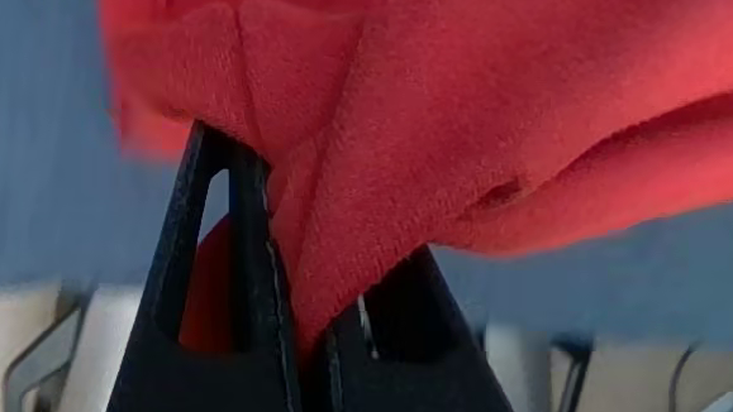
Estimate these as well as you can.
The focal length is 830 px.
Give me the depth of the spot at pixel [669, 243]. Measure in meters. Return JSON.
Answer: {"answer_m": 0.39}
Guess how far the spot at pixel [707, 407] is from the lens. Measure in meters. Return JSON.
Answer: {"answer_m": 1.26}
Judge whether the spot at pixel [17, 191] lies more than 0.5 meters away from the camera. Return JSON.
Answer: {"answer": false}
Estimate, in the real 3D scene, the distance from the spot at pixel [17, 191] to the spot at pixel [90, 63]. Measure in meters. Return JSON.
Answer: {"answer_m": 0.06}
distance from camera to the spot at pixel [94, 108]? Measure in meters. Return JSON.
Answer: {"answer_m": 0.28}
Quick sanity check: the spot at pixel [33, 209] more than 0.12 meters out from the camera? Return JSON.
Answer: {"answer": true}
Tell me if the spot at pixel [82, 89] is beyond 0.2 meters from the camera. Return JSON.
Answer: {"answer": true}
